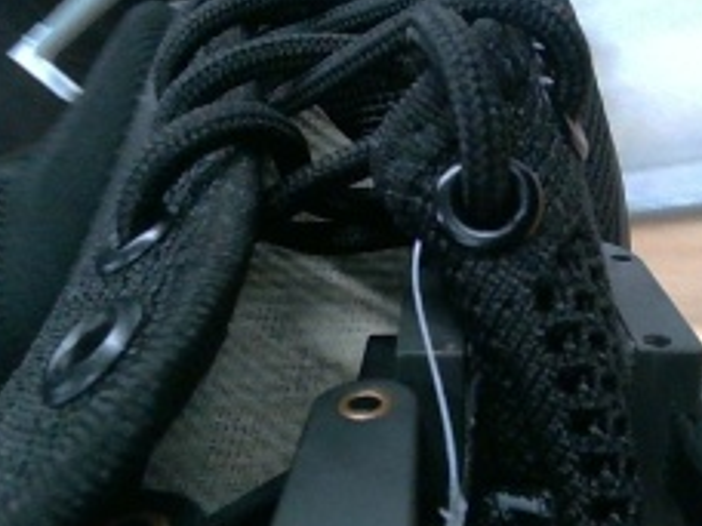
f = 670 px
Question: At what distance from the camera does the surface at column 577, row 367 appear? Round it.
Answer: That's 3 in.

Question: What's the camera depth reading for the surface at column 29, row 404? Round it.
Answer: Depth: 3 in.

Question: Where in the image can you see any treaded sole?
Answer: I can't see the treaded sole here.

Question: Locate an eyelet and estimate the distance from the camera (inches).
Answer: column 488, row 204, 3 in

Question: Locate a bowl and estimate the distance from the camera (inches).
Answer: I don't see the bowl anywhere in the frame.

